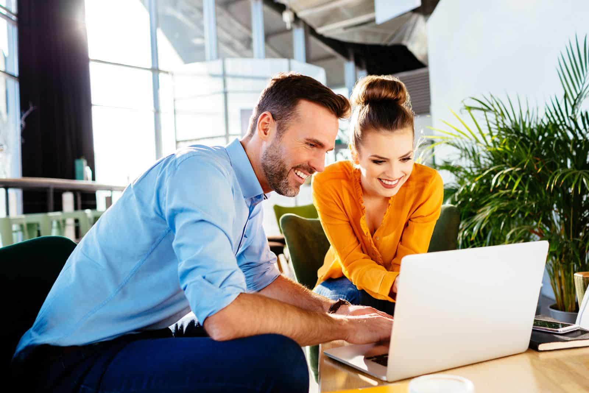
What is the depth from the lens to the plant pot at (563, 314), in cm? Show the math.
Edge pixels: (548, 308), (576, 319)
Real size across the view: about 15.5 cm
Apparent size = sqrt((576 - 548)^2 + (319 - 308)^2) = 30 px
Focal length: about 480 px
Depth = focal length * real size / apparent size = 480 * 15.5 / 30 = 248.0 cm
